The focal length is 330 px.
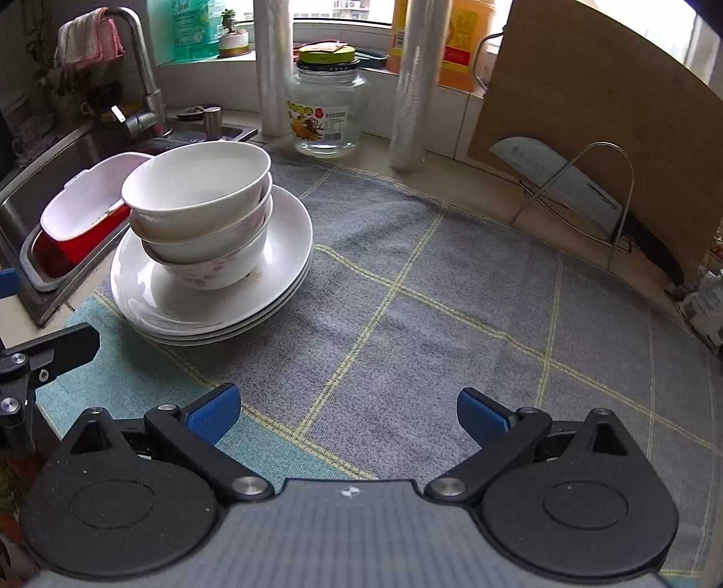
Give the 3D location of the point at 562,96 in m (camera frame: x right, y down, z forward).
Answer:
(0.236, -0.237, 0.260)

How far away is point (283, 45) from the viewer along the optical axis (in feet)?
1.164

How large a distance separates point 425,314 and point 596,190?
0.835 ft

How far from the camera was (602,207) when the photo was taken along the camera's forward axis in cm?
29.3

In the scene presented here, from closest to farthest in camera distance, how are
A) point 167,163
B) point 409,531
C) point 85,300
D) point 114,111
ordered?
point 409,531 < point 167,163 < point 85,300 < point 114,111

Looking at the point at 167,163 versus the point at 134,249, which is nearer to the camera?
the point at 167,163

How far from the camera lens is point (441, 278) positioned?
30.9cm

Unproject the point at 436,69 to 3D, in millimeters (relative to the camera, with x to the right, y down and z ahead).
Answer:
(100, -276, 303)

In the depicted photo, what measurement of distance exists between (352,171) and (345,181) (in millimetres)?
25

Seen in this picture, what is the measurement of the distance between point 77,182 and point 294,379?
0.525 metres

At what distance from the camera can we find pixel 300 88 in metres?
0.357

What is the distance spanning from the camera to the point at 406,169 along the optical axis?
0.416m

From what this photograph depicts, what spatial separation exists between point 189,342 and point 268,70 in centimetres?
40.0

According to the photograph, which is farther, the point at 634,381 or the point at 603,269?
the point at 603,269

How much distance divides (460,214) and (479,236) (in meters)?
0.036

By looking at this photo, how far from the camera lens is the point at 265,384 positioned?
240mm

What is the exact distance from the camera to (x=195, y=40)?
0.466m

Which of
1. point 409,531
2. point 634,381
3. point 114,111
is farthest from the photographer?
point 114,111

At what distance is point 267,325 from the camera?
266 millimetres

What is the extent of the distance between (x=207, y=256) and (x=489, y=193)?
36.3 centimetres

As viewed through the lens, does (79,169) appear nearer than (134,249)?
No

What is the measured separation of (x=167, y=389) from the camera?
22.9cm

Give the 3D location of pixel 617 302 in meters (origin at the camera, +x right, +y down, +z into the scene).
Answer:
(0.318, -0.010, 0.306)
